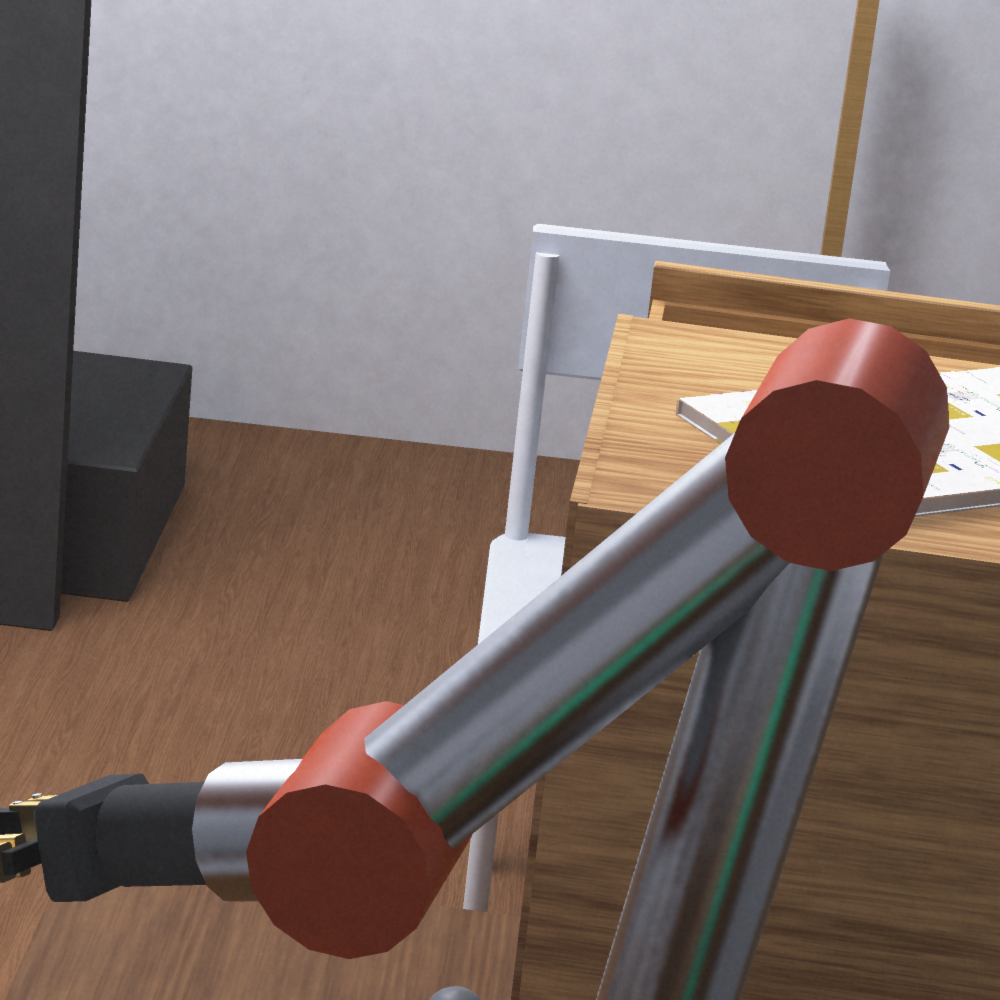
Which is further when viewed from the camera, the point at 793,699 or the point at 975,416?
the point at 975,416

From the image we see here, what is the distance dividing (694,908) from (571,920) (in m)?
0.27

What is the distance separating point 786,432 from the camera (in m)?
1.20

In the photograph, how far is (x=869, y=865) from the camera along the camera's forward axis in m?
1.53

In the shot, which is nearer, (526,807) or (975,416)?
(975,416)

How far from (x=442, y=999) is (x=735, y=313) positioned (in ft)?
1.59

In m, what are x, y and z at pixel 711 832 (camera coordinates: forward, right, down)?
(1.282, 0.090, 0.141)

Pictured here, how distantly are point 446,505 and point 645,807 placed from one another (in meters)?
3.47

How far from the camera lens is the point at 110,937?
6.810ft

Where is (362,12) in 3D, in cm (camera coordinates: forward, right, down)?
(497.6, -22.6, -80.1)

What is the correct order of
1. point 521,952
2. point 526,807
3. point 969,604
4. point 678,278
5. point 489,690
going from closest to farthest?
point 489,690 < point 969,604 < point 521,952 < point 678,278 < point 526,807

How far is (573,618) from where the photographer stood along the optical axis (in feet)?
4.07

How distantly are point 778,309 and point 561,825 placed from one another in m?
0.48

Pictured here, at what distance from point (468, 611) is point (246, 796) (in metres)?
3.30

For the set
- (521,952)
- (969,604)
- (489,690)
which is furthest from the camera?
(521,952)

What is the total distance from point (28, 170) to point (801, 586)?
119.38 inches

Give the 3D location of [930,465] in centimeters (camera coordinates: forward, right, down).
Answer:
(121.3, 17.3, -1.4)

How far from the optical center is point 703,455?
1.56 metres

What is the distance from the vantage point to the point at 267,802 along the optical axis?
128.7cm

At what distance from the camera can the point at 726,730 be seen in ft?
4.15

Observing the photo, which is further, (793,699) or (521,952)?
(521,952)

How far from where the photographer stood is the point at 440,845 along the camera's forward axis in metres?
1.26

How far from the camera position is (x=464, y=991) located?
1.98m
